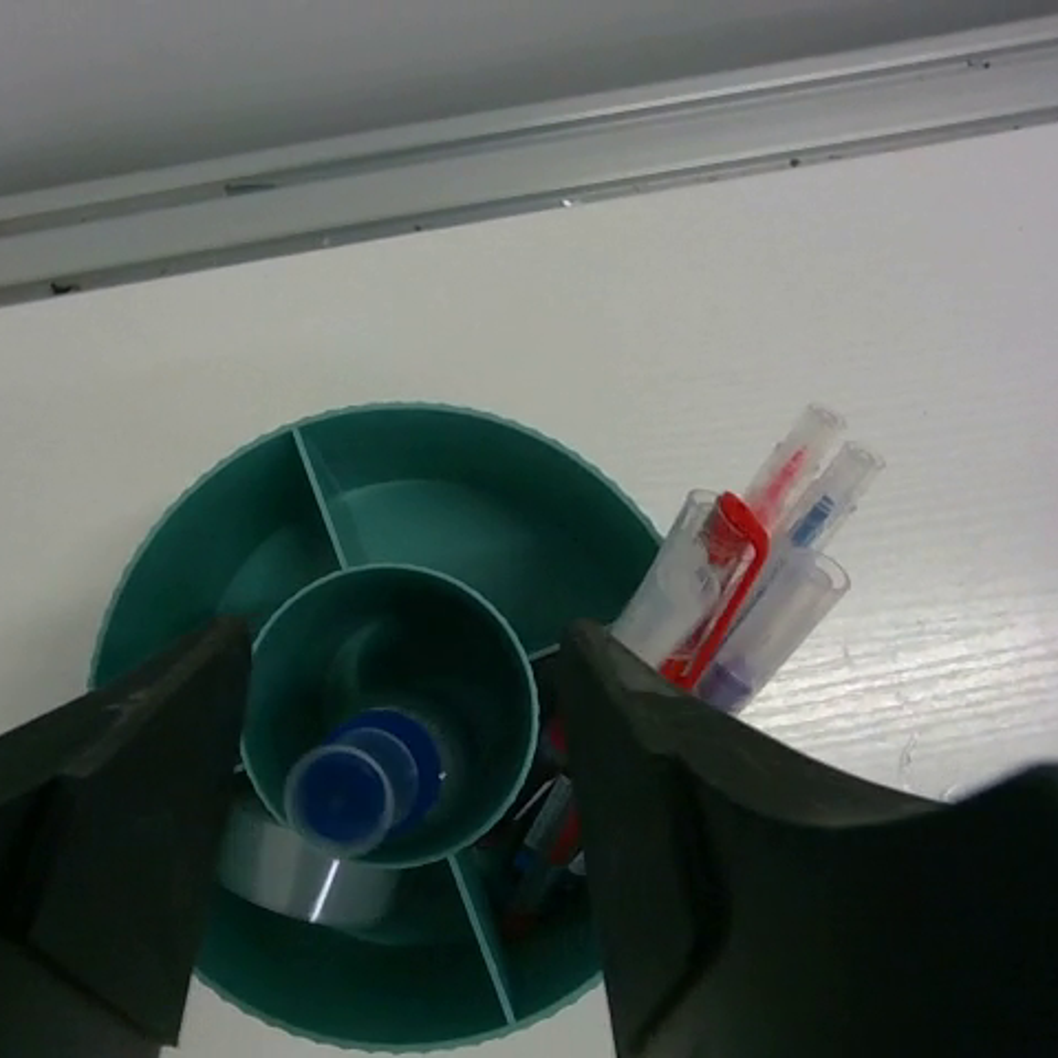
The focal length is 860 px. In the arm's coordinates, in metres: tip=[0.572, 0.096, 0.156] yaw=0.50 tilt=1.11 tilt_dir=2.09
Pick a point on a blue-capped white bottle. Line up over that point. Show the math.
Blue-capped white bottle: at (351, 783)
Where the gripper would land: (422, 663)
Gap right in the picture ~ -0.008 m
Gap up in the picture ~ -0.024 m
Picture right, in the arm's axes = (cos(yaw), sin(yaw)) = (cos(0.50), sin(0.50)) = (0.878, 0.479)
Picture up, in the arm's axes = (-sin(yaw), cos(yaw)) = (-0.479, 0.878)
Move = gap right * picture right + gap up * picture up = -0.008 * (0.878, 0.479) + (-0.024) * (-0.479, 0.878) = (0.004, -0.025) m
Goal = tip + move = (0.572, 0.096) + (0.004, -0.025) = (0.576, 0.071) m
Length of the move = sqrt(0.004**2 + (-0.025)**2) = 0.025 m
Lined up to begin with (within 0.02 m)? 0.025 >= 0.02, so no
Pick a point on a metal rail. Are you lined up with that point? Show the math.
Metal rail: at (450, 166)
Where the gripper would land: (422, 663)
Gap right in the picture ~ 0.004 m
Gap up in the picture ~ 0.206 m
Picture right, in the arm's axes = (cos(yaw), sin(yaw)) = (cos(0.50), sin(0.50)) = (0.878, 0.479)
Picture up, in the arm's axes = (-sin(yaw), cos(yaw)) = (-0.479, 0.878)
Move = gap right * picture right + gap up * picture up = 0.004 * (0.878, 0.479) + 0.206 * (-0.479, 0.878) = (-0.095, 0.183) m
Goal = tip + move = (0.572, 0.096) + (-0.095, 0.183) = (0.477, 0.279) m
Length of the move = sqrt((-0.095)**2 + 0.183**2) = 0.206 m
Lined up (within 0.02 m)? 0.206 >= 0.02, so no
